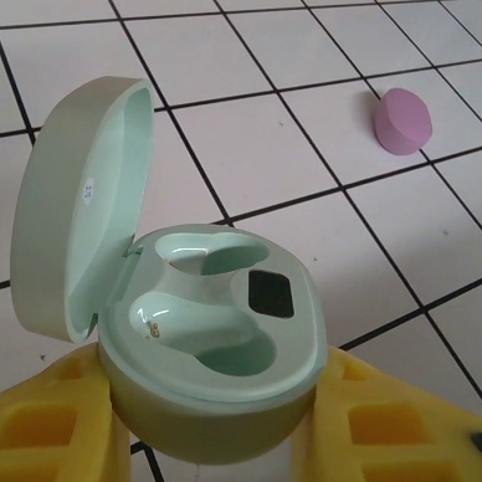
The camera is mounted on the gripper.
Query: What's the closed pale purple case at (404, 122)'s width?
Result: Just about 52 millimeters.
Query: Report the point-to-point distance between the mint green charging case at (214, 328) and the closed pale purple case at (404, 122).
Result: About 355 millimeters apart.
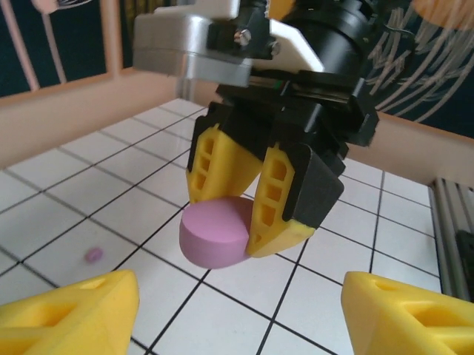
Query: What's the pale purple case at (214, 237)'s width?
Result: Just about 39 millimeters.
Query: Report the point-to-point distance between the purple earbud at (93, 256) and the pale purple case at (214, 237).
Result: About 291 millimeters apart.
